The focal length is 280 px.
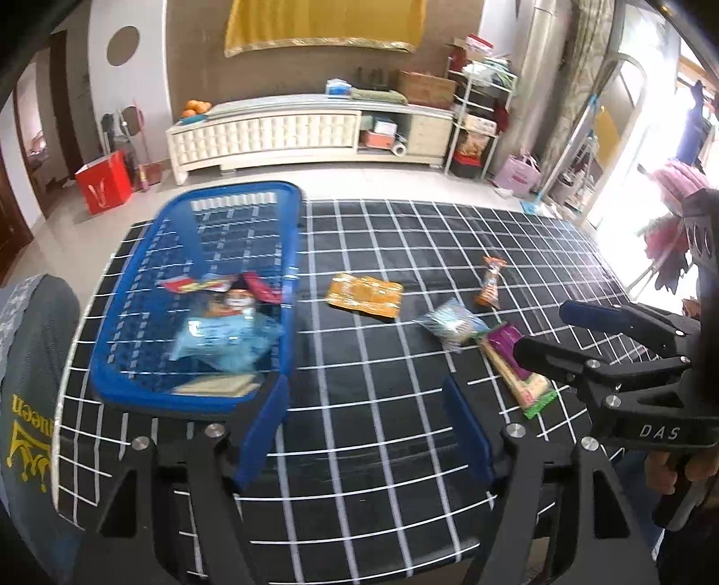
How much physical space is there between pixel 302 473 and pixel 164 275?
0.832 ft

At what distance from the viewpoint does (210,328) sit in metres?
0.225

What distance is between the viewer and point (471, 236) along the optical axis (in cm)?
47.4

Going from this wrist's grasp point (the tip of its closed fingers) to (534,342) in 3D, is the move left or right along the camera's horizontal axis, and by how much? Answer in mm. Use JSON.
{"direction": "right", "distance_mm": 86}

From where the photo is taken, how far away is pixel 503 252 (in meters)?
0.459

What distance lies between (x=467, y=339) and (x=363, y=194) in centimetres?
115.9

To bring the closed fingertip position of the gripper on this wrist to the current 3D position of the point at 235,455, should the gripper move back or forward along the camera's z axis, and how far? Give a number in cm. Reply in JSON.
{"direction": "back", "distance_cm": 6.7}

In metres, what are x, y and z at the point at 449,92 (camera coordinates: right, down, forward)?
(0.509, -1.258, 1.247)

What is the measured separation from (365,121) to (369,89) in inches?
10.83

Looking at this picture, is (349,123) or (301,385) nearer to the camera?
(301,385)

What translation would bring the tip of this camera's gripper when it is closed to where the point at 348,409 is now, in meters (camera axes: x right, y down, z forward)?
(-0.016, 0.074, 0.134)

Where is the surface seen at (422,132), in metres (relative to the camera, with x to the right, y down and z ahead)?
(0.350, -1.024, 1.412)

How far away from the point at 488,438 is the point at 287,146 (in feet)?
5.367

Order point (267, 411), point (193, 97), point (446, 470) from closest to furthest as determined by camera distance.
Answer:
point (267, 411) < point (446, 470) < point (193, 97)

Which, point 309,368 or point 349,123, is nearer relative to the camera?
point 309,368

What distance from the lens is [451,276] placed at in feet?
1.315

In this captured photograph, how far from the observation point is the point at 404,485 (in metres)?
0.219

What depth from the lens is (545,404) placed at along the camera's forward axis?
0.279 metres

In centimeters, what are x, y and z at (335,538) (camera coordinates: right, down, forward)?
(-2.7, 21.4, 18.0)

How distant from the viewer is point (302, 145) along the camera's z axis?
135.6 cm

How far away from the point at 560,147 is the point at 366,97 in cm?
137.1

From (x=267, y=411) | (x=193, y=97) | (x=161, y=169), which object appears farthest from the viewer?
(x=161, y=169)

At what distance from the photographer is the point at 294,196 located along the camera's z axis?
0.275 metres

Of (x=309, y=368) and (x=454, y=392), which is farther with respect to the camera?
(x=309, y=368)

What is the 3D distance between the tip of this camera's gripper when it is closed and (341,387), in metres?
0.160

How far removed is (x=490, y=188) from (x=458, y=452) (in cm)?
180.2

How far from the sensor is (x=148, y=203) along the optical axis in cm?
118.0
